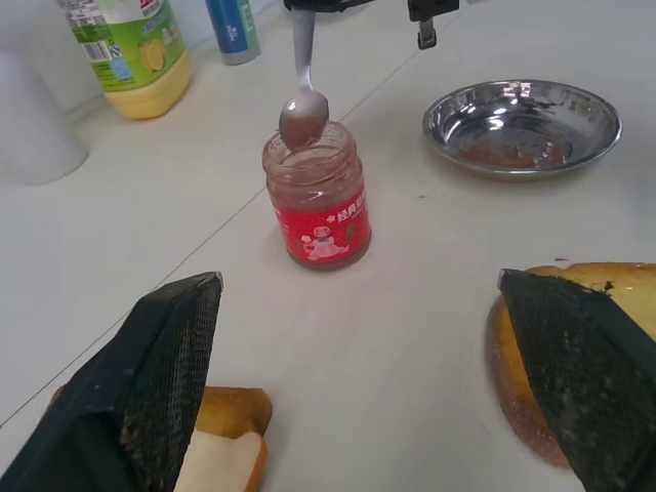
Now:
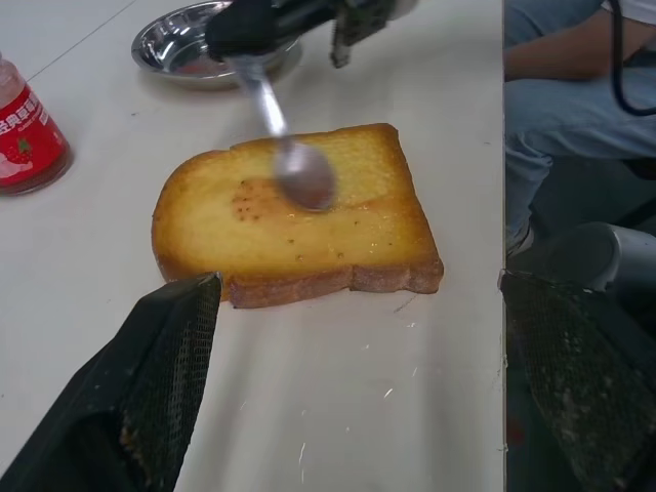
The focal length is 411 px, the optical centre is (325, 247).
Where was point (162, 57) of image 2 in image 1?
[447, 136]
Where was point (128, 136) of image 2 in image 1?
[421, 222]
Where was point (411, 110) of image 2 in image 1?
out of view
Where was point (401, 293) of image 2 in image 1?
out of view
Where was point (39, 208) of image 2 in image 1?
[344, 289]
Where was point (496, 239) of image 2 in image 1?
out of view
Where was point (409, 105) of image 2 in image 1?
out of view
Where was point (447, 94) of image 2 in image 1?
out of view
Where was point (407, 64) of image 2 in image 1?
out of view
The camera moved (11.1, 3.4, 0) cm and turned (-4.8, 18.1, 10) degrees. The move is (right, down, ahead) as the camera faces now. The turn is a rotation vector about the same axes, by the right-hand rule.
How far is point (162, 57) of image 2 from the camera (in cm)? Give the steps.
Same point in image 1: (447, 136)
Lens distortion: small
With the camera's turn undone = (447, 136) rotated by (4.8, -18.1, -10) degrees = (292, 94)
Shift in x = 292 - 162 = 130 px
Pixels from centre = 292 - 325 = -33 px
Depth = (focal length * move right - pixels from centre * move ahead) / shift = (411 * 11.1 - (-33) * 0) / 130 = (4562.1 - 0) / 130 = 4562.1 / 130 = 35.1 cm
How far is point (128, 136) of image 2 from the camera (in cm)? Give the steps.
Same point in image 1: (421, 222)
Lens distortion: small
With the camera's turn undone = (421, 222) rotated by (4.8, -18.1, -10) degrees = (282, 183)
Shift in x = 282 - 128 = 154 px
Pixels from centre = 282 - 325 = -43 px
Depth = (focal length * move right - pixels from centre * move ahead) / shift = (411 * 11.1 - (-43) * 0) / 154 = (4562.1 - 0) / 154 = 4562.1 / 154 = 29.6 cm
